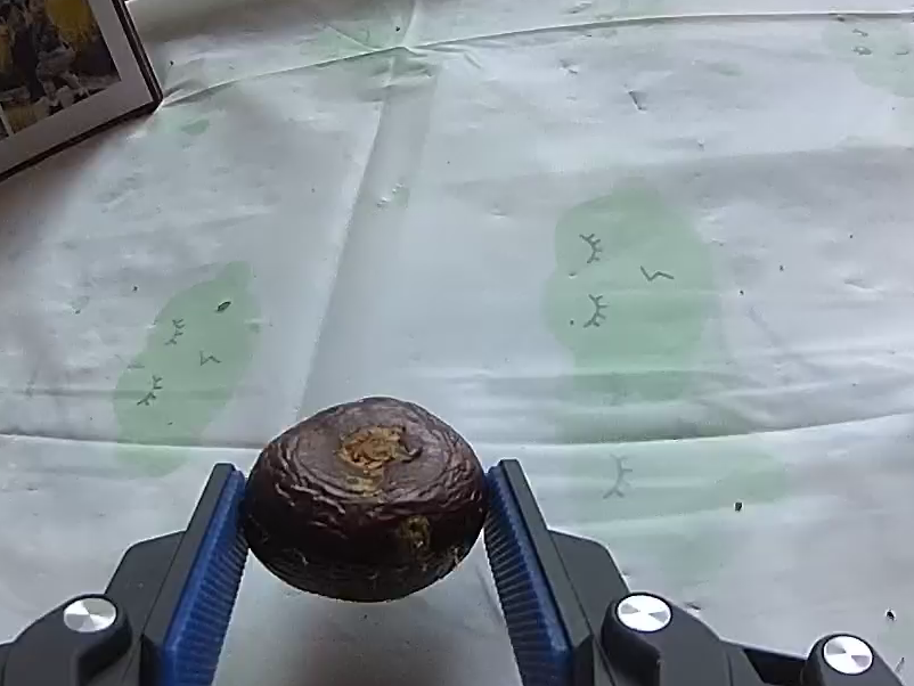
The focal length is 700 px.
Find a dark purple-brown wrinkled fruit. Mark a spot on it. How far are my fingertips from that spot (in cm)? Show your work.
Where the fingertips would meet: at (373, 495), depth ≈ 12.9 cm
Dark purple-brown wrinkled fruit: at (362, 504), depth ≈ 10.2 cm
Ahead = object depth - fingertip depth = 10.2 - 12.9 = -2.7 cm
Right of the fingertips ≈ -0.2 cm
Down from the fingertips ≈ -0.6 cm
Total distance = sqrt(ahead^2 + right^2 + down^2) = sqrt((-2.7)^2 + (-0.2)^2 + (-0.6)^2) = 2.8 cm
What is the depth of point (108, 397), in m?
0.196
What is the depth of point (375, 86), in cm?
27.0
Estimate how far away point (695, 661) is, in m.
0.063
